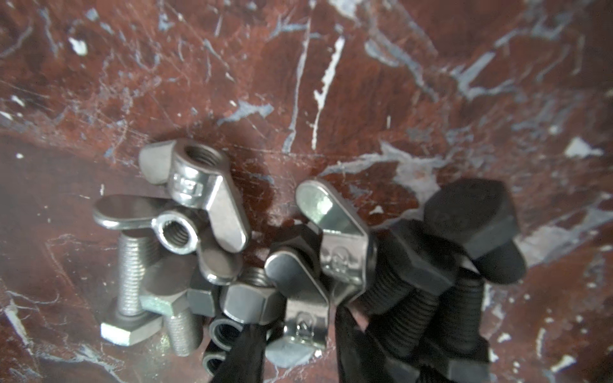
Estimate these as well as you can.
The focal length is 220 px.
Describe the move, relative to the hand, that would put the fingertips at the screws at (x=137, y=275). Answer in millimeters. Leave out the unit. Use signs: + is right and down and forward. [-72, -15, +6]
